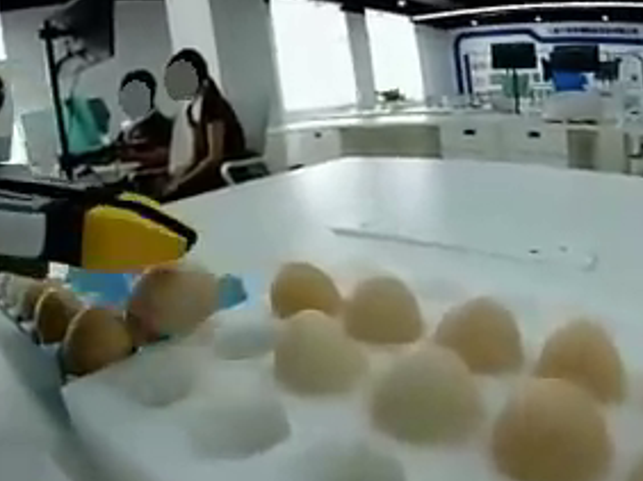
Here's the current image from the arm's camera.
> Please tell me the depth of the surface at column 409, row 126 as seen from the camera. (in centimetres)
That's 318.4 cm.
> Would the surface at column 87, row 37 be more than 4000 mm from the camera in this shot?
No
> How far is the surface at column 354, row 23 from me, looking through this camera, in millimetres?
Roughly 5725 mm from the viewpoint.
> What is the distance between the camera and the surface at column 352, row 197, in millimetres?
Around 766 mm.
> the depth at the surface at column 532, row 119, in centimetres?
I'd say 241.2 cm.
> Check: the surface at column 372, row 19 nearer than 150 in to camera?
No
